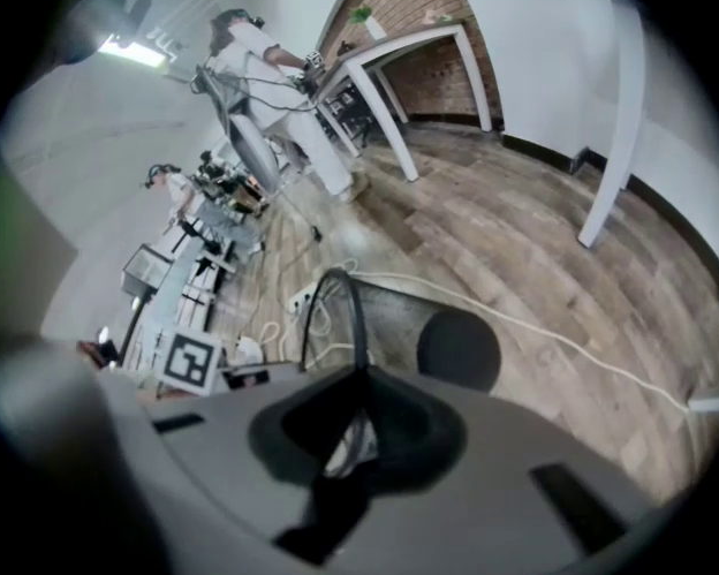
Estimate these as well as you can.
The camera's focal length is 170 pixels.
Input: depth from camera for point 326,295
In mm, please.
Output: 892 mm.
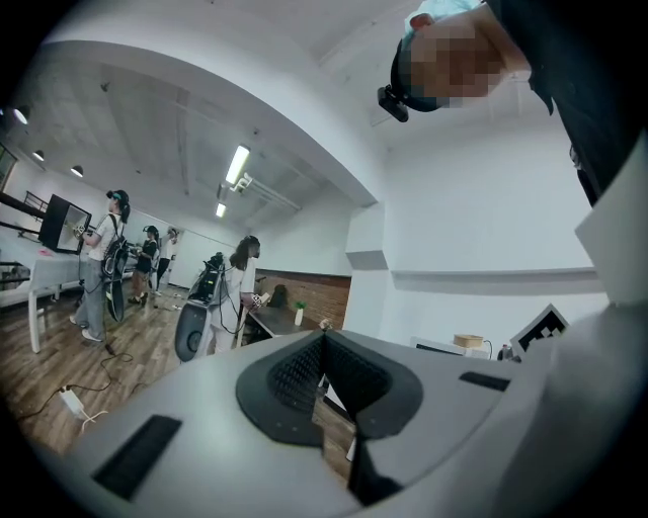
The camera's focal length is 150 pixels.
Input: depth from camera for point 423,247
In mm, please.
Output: 1121 mm.
